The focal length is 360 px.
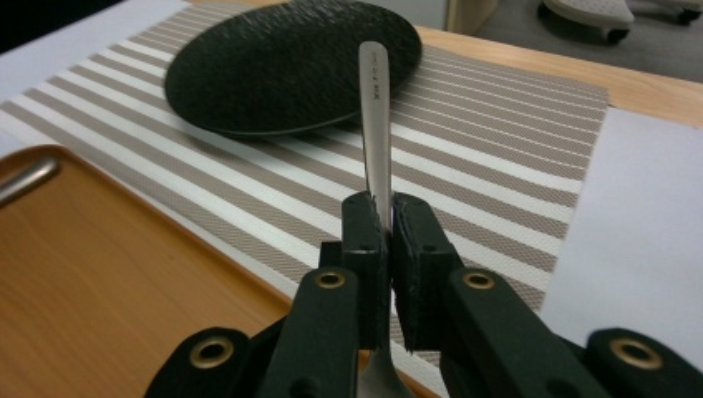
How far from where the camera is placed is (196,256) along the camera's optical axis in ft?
0.637

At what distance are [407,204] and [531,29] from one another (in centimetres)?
179.0

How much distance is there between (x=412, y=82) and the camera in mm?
291

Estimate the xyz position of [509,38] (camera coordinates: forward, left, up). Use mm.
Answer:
(1498, -665, 667)

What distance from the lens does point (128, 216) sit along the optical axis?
218 millimetres

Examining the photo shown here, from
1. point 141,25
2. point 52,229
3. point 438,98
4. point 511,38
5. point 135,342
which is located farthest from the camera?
point 511,38

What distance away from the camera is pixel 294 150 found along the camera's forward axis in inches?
9.79

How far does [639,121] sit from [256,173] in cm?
25.8

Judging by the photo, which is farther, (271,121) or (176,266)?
(271,121)

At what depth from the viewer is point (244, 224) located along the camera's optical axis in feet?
0.690

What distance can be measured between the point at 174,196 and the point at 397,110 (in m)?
0.165

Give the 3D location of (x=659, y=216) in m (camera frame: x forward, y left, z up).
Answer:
(0.192, -0.165, -0.010)

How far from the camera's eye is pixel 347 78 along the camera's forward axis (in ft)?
0.928

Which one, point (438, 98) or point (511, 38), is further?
point (511, 38)

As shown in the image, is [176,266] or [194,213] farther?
[194,213]

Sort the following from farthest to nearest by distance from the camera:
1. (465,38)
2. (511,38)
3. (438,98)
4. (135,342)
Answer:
(511,38) > (465,38) > (438,98) > (135,342)

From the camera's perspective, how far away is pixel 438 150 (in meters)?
0.238

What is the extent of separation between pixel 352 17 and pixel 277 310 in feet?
0.915

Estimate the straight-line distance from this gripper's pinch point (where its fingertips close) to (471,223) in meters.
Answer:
0.104

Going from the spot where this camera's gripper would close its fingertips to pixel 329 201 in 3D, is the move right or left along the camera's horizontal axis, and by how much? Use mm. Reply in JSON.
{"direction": "left", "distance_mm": 22}

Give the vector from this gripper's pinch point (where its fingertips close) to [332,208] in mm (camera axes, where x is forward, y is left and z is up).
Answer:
(100, 20, 1)

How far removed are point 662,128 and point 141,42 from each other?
46.6 centimetres

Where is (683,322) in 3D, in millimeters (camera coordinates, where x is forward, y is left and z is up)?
(156, -145, -54)

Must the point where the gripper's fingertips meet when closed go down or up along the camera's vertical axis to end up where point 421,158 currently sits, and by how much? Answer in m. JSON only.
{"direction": "up", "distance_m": 0.032}

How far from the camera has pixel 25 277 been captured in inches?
7.66

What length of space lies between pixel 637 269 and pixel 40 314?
29.6cm

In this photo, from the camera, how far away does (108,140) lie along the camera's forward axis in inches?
10.77
